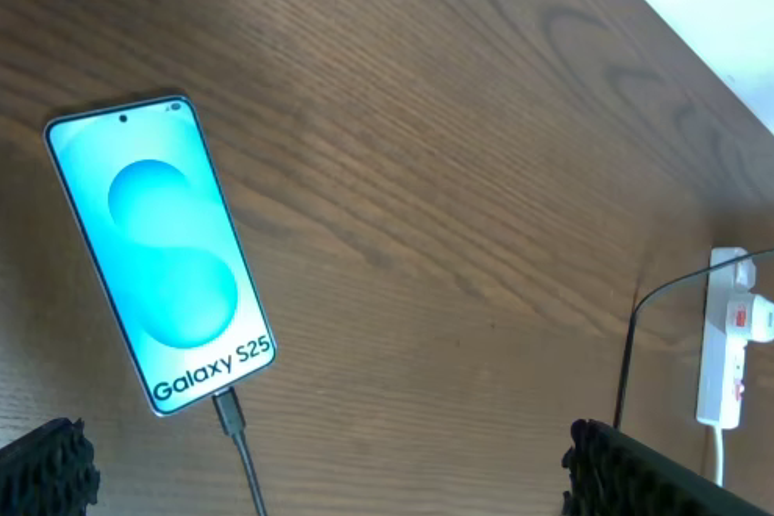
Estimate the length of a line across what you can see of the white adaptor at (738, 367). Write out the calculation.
Actual size: about 19.4 cm
Edges: (733, 427), (748, 260)
Apparent size = sqrt((748 - 733)^2 + (427 - 260)^2) = 168 px
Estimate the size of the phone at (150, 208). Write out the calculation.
Actual size: about 14.4 cm
Edges: (113, 108), (218, 388)
Apparent size = sqrt((218 - 113)^2 + (388 - 108)^2) = 299 px
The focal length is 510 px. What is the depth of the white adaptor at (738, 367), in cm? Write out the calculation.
Distance = focal length * actual size / apparent size = 510 * 19.4 / 168 = 58.9 cm
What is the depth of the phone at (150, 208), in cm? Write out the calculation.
Distance = focal length * actual size / apparent size = 510 * 14.4 / 299 = 24.6 cm
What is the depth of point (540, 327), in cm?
42.0
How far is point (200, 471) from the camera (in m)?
0.26
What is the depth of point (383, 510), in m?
0.33
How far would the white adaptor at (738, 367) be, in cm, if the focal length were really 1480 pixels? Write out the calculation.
Distance = focal length * actual size / apparent size = 1480 * 19.4 / 168 = 170.9 cm
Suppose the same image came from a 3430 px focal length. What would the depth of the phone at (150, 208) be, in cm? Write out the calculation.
Distance = focal length * actual size / apparent size = 3430 * 14.4 / 299 = 165.2 cm
